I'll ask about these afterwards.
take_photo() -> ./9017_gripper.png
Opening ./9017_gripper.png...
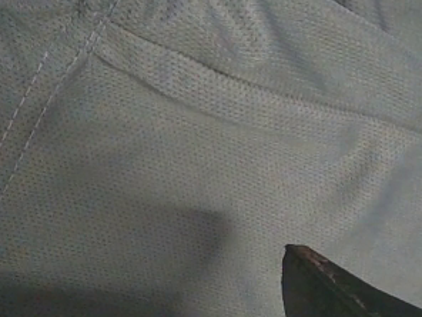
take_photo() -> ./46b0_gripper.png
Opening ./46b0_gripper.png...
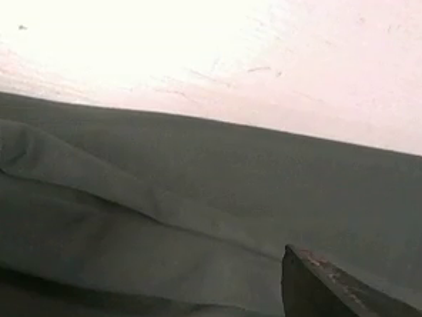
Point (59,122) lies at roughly twenty-two centimetres from the camera.
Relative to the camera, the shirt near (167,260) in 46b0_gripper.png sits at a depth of twenty-five centimetres.
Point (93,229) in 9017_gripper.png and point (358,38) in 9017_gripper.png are nine centimetres apart.
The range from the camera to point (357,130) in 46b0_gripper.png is twenty-eight centimetres.
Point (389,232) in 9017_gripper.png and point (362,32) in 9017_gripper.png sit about seven centimetres from each other.
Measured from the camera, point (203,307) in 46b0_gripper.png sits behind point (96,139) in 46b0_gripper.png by four centimetres.
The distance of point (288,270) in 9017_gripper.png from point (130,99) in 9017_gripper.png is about six centimetres.
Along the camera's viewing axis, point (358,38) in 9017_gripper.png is seventeen centimetres out.
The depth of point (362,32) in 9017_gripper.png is seventeen centimetres.
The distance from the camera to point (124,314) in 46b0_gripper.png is twenty-five centimetres.
